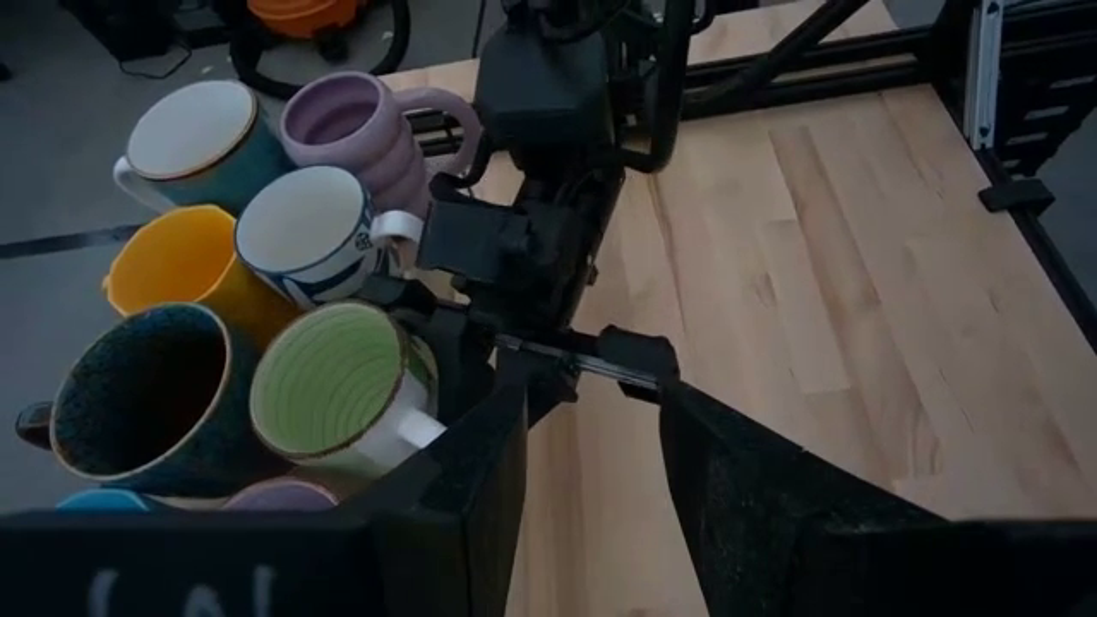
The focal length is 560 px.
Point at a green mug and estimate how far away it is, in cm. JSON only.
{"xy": [345, 383], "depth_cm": 28.5}
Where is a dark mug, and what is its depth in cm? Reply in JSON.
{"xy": [149, 429], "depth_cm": 32.6}
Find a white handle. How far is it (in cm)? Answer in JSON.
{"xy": [131, 182], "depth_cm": 39.2}
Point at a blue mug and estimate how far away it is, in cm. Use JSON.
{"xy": [203, 156], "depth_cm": 35.6}
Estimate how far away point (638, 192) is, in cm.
63.0
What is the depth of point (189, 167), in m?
0.35
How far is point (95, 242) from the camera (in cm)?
199.3
